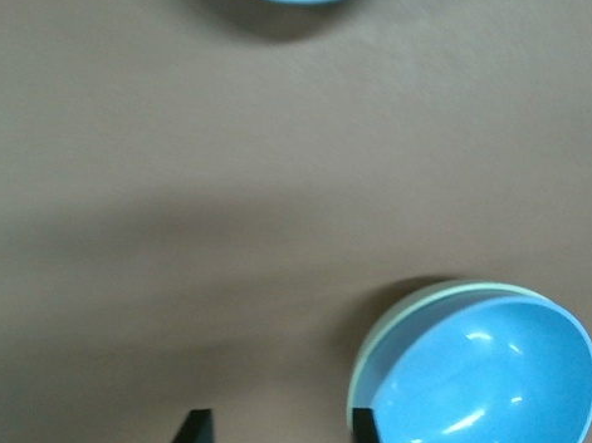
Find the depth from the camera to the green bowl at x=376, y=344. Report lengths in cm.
24.3

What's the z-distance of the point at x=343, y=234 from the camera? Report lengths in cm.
28.2

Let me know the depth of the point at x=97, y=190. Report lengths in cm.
27.0

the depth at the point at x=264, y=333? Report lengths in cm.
29.0

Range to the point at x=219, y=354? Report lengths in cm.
29.1

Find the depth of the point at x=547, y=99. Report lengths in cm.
27.4

